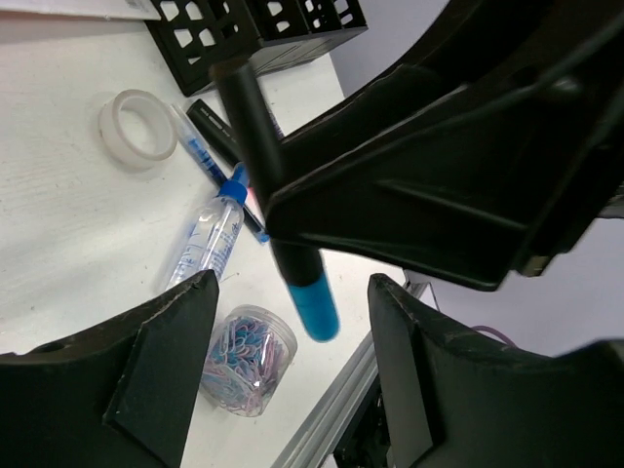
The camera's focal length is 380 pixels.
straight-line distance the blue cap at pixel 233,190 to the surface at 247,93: 21.1 cm.
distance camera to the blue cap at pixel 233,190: 30.6 cm.
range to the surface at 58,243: 21.8 cm.
